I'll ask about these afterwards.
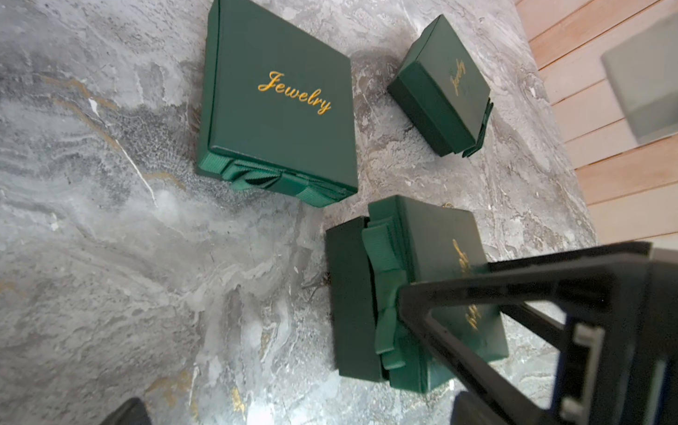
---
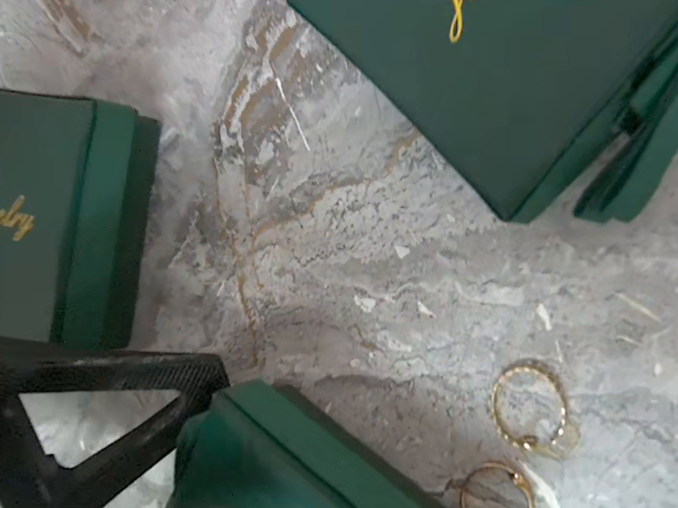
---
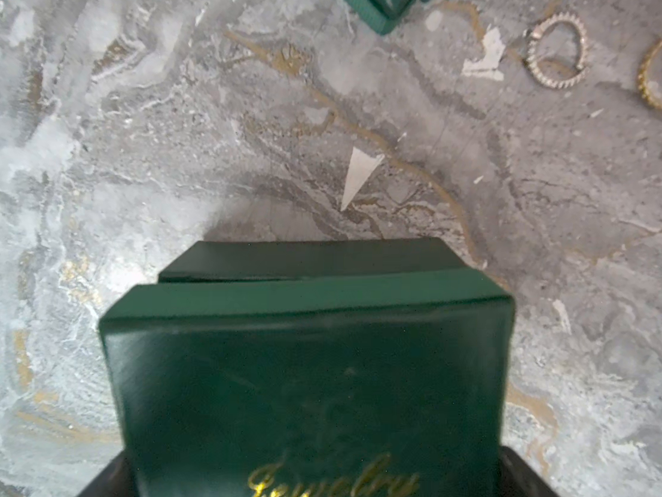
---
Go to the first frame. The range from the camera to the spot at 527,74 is 0.55 m.
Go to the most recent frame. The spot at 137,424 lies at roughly 0.08 m from the camera.
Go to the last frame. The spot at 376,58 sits 0.12 m from the camera.
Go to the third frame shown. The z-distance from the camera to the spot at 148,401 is 0.08 m.
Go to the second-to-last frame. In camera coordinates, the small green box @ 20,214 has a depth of 0.23 m.
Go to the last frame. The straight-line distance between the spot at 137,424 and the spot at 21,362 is 0.10 m.
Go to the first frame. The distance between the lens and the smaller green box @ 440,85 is 0.27 m.
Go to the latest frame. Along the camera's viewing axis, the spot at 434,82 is 0.12 m out.
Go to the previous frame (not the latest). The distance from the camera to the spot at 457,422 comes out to 0.18 m.
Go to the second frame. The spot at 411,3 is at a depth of 0.15 m.
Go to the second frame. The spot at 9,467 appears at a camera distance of 0.19 m.
